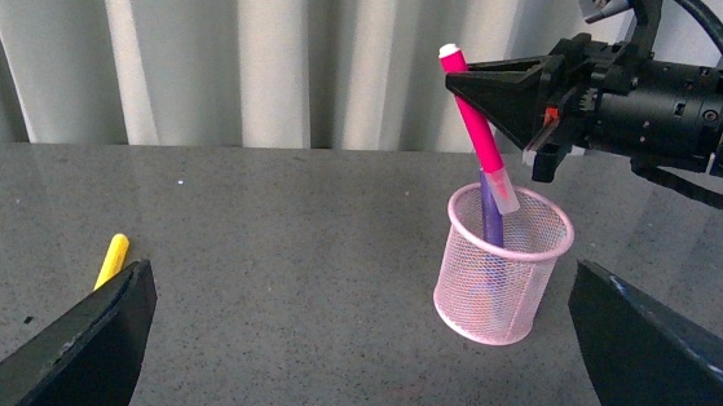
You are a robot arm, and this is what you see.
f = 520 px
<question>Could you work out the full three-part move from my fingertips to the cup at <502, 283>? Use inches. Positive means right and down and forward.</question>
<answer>[5.0, 7.0, 7.7]</answer>
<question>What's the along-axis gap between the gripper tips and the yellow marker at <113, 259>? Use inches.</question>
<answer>10.9</answer>
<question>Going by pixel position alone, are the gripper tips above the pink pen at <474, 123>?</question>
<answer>no</answer>
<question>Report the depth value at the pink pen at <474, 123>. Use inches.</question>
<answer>13.2</answer>
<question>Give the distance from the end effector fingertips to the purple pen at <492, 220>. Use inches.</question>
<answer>12.9</answer>
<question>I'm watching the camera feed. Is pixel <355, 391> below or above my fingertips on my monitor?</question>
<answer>below</answer>
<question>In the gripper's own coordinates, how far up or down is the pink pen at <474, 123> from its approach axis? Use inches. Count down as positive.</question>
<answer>2.8</answer>
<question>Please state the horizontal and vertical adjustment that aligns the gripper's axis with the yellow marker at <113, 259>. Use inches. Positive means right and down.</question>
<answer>[-7.2, 8.8]</answer>
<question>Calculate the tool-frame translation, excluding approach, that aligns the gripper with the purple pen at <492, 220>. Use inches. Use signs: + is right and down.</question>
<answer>[5.2, 6.4]</answer>
